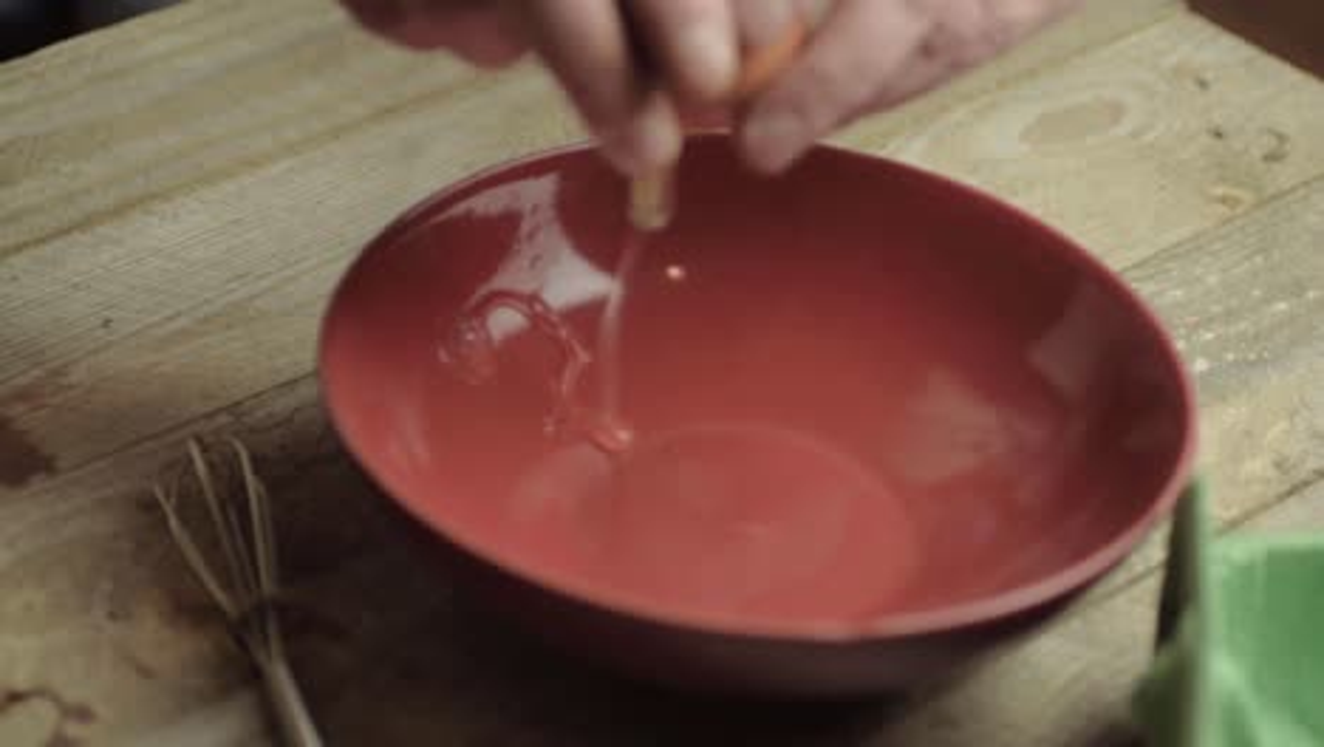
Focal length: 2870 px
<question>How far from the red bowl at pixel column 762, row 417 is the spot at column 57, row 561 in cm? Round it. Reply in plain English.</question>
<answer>The distance is about 19 cm.</answer>
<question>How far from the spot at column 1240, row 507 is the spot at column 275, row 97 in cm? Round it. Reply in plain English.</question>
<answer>The distance is about 34 cm.</answer>
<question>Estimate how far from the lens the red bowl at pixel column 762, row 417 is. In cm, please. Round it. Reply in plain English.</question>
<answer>About 77 cm from the camera.</answer>
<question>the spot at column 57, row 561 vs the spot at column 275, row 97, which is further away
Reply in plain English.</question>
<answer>Probably the spot at column 275, row 97.</answer>
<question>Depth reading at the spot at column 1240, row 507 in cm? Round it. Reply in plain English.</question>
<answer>Approximately 74 cm.</answer>
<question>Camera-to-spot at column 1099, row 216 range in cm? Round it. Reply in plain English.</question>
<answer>Approximately 85 cm.</answer>
